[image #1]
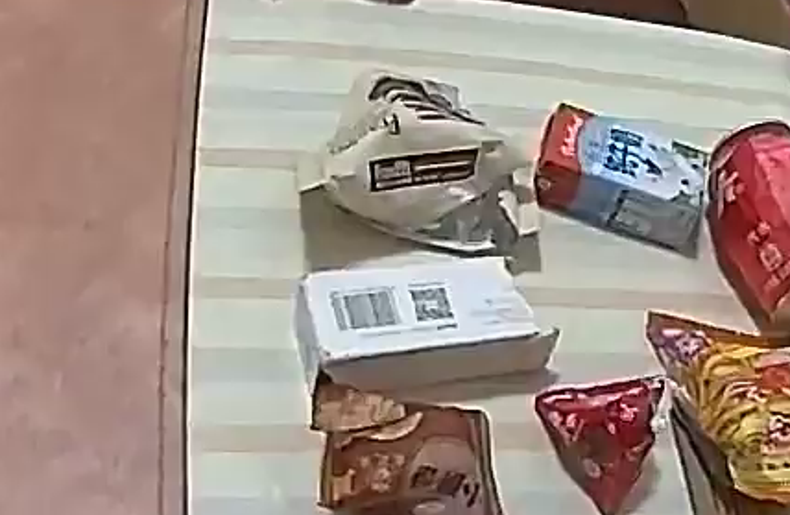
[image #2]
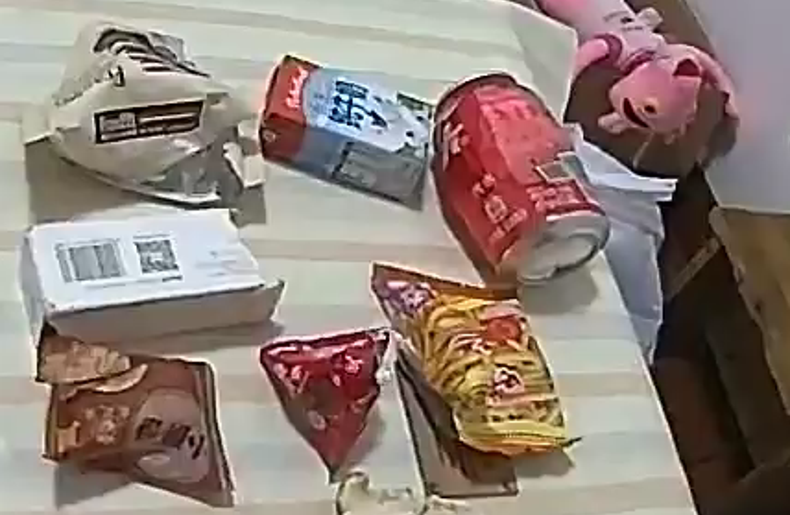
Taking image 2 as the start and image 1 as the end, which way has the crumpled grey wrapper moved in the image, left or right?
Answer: right
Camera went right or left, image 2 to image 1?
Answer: left
